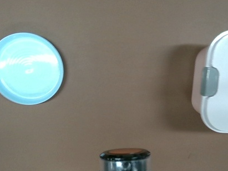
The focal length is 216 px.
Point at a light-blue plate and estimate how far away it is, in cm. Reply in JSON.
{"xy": [26, 68], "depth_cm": 57.1}
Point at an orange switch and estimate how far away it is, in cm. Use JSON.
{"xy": [124, 166], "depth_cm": 13.8}
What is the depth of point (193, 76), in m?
0.631
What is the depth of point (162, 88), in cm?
62.8
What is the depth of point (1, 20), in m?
0.547
